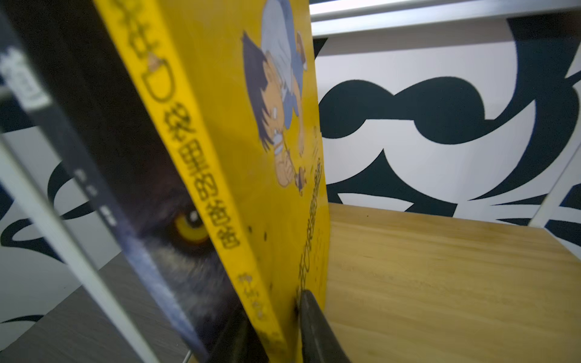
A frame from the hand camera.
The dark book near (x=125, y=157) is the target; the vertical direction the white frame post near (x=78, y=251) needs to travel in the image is up.
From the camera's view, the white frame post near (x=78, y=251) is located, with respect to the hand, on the left.
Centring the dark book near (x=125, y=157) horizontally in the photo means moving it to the right.
